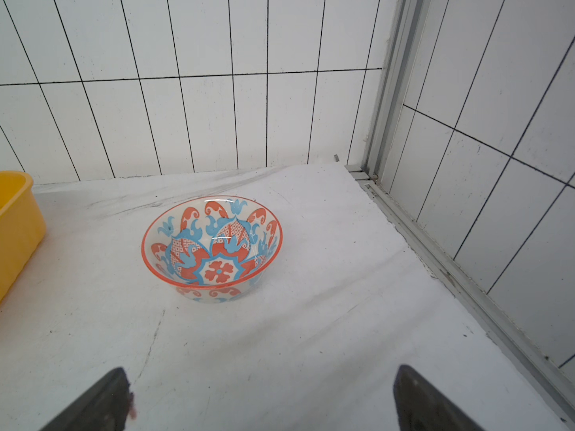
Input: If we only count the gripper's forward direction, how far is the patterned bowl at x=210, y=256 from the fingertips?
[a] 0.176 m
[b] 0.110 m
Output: [a] 0.176 m
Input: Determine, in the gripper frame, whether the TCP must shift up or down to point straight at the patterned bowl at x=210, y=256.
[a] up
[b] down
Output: [b] down
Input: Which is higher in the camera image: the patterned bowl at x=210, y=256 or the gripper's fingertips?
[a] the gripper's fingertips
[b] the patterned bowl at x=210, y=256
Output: [b] the patterned bowl at x=210, y=256
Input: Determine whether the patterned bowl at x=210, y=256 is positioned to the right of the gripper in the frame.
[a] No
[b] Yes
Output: [a] No
